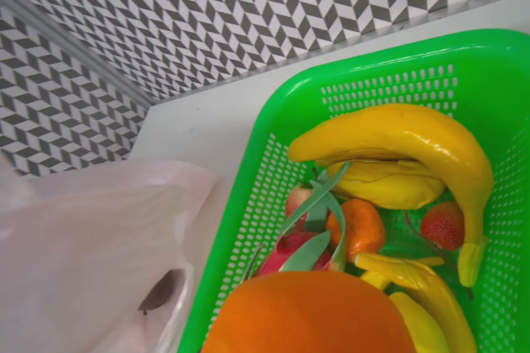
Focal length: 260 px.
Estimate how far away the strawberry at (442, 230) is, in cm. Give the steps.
Real size ≈ 3.7 cm
Opposite edges: (442, 203), (442, 247)
Size in the image = 247 − 203 = 44 px
Distance = focal length × real size / size in the image = 260 × 3.7 / 44 = 21.9 cm
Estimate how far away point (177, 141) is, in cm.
60.0
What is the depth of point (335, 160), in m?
0.270
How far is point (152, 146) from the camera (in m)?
0.658
